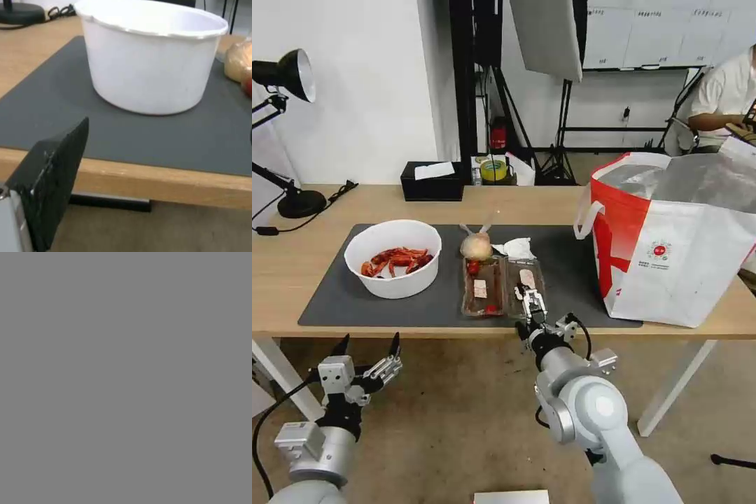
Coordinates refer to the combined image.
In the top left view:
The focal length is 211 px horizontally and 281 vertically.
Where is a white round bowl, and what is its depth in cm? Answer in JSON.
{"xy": [150, 56], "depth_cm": 25.3}
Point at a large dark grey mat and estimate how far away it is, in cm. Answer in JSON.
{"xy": [53, 108], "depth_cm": 29.5}
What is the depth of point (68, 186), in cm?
9.9
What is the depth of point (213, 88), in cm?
39.4
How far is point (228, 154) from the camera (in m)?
0.258
